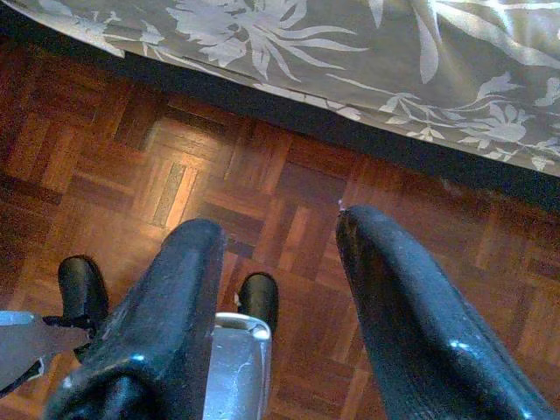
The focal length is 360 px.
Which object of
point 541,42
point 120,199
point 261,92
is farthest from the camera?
point 120,199

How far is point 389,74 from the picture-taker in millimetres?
389

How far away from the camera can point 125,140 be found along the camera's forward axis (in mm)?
679

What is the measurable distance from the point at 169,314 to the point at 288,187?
623 millimetres

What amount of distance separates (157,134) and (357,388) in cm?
62.2

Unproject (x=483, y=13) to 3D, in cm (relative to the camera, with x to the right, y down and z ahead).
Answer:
(17.4, -16.3, 29.1)

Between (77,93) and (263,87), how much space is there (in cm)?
41.0

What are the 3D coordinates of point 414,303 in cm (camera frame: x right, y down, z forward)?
(2.4, 1.7, 6.1)

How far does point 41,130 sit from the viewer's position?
2.230 feet

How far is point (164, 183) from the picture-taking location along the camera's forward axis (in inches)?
26.68

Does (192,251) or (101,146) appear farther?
(101,146)

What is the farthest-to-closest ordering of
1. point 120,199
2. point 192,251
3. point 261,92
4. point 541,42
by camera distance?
point 120,199 → point 261,92 → point 541,42 → point 192,251

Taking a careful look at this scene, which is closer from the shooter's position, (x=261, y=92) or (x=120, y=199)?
(x=261, y=92)

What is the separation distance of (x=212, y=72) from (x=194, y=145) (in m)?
0.206

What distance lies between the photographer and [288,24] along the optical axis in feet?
1.179

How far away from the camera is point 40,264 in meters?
0.671

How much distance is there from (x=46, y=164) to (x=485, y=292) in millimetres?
887

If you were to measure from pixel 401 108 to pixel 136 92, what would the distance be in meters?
0.498

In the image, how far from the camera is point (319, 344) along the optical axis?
667 mm

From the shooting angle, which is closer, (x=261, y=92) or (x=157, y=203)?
(x=261, y=92)

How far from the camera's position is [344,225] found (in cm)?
10.0

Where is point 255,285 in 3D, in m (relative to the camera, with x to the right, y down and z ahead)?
(-0.039, 0.141, 0.636)

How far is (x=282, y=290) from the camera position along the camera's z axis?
670mm
